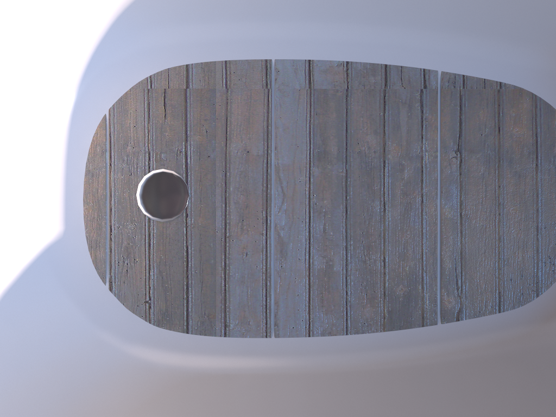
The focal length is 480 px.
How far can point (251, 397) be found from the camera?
40.3 inches

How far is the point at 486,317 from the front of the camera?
3.71 ft

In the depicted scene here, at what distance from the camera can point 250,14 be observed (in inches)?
41.8

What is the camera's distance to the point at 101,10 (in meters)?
1.00

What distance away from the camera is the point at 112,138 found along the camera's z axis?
1.13 m

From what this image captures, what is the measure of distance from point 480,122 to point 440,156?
12cm

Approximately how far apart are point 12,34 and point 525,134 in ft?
3.70

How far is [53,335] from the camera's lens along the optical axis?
3.37 ft

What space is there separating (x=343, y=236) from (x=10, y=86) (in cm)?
79

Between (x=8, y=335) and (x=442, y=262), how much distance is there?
3.11 feet

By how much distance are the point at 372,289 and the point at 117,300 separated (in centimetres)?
60

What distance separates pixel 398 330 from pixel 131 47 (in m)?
0.90

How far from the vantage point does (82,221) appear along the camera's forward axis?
1.13 m

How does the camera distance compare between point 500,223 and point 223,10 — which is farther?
point 500,223

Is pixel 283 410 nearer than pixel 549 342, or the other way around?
pixel 283 410

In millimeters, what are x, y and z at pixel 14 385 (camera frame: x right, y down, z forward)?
(-499, 335, 912)

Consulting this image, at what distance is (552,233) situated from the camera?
1.13 metres

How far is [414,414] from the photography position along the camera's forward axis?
95 cm

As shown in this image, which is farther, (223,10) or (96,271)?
(96,271)

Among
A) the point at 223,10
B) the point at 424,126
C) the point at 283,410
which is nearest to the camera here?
the point at 283,410

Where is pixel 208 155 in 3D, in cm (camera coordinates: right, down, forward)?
(-16, -12, 113)

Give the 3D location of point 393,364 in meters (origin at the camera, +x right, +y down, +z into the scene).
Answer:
(0.26, 0.35, 1.09)

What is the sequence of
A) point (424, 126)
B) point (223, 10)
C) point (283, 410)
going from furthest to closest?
point (424, 126), point (223, 10), point (283, 410)
